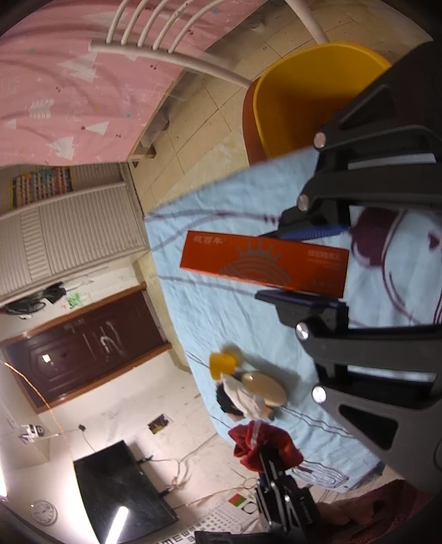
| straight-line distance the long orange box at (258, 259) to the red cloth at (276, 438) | 0.176 m |
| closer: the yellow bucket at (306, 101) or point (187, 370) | The yellow bucket at (306, 101) |
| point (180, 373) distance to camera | 2.311 m |
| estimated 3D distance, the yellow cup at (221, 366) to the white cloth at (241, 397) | 0.063 m |
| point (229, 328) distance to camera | 0.261 m |
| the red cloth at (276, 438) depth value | 0.144 m |
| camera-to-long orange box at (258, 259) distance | 0.100 m |
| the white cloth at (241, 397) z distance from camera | 0.205 m |
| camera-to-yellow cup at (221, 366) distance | 0.263 m |
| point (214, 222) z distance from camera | 0.219 m |
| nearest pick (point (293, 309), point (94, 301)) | Point (293, 309) |
